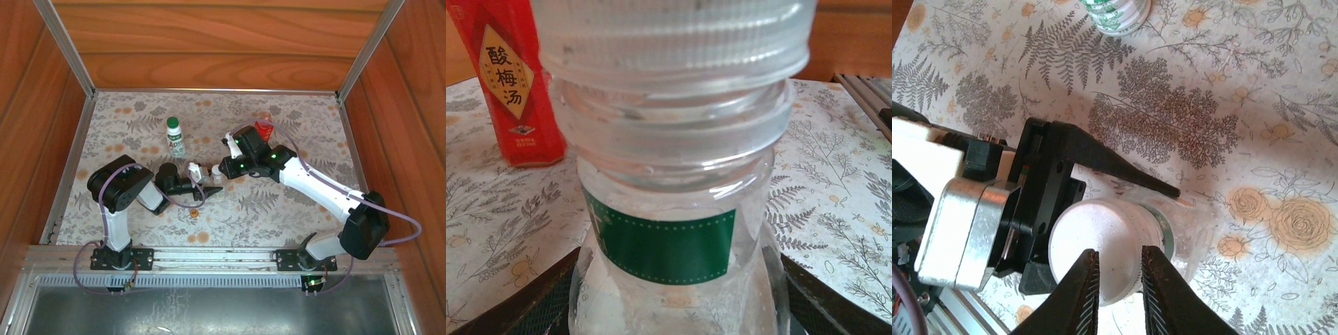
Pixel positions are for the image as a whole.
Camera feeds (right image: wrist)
<question>If the end effector wanted to touch the white cap at x=1077, y=240, how should it shift along each of its own axes (centimetres)?</question>
<answer>1.7 cm to the left / 0.2 cm up / 0.8 cm forward</answer>
